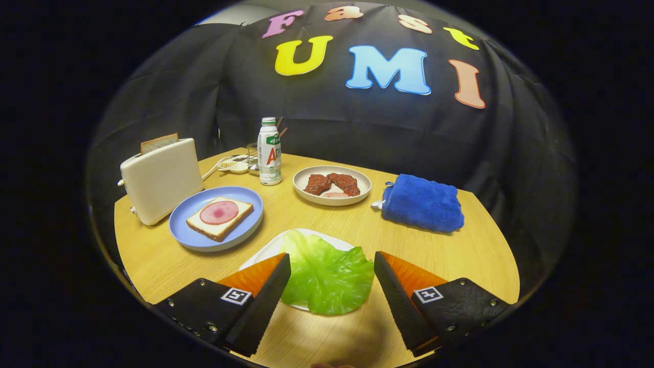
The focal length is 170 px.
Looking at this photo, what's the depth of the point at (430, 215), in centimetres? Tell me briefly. Close to 25.3 cm.
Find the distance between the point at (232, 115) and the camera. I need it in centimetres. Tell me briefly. I'd estimate 71.3 cm.
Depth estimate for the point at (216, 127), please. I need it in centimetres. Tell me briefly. About 79.7 cm from the camera.
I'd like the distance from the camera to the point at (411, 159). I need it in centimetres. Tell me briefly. About 62.3 cm.
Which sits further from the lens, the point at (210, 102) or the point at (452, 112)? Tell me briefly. The point at (210, 102) lies farther out.
